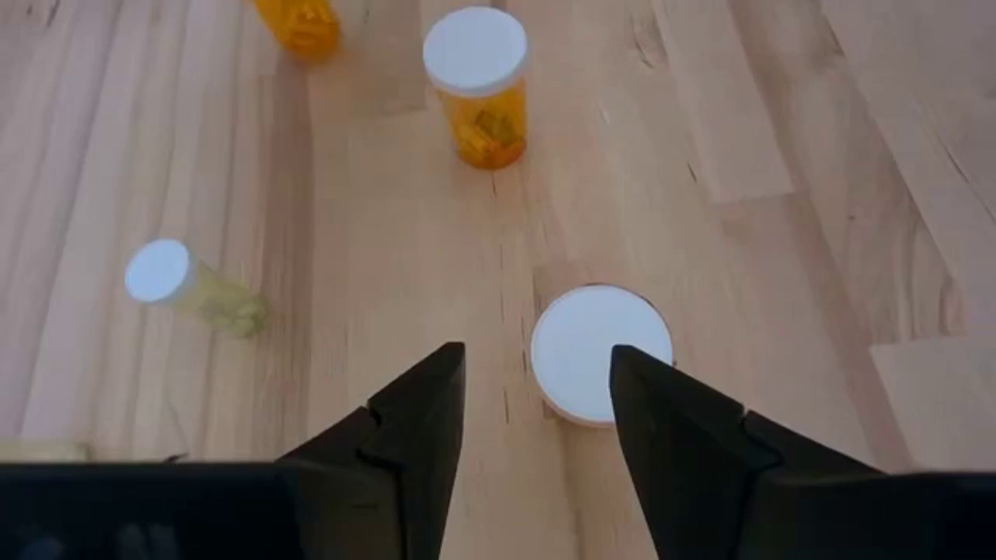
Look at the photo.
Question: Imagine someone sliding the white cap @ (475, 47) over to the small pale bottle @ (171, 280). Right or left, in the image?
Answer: Left

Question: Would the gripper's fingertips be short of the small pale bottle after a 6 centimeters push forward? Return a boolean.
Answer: True

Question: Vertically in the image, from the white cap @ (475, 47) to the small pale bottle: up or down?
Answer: Down

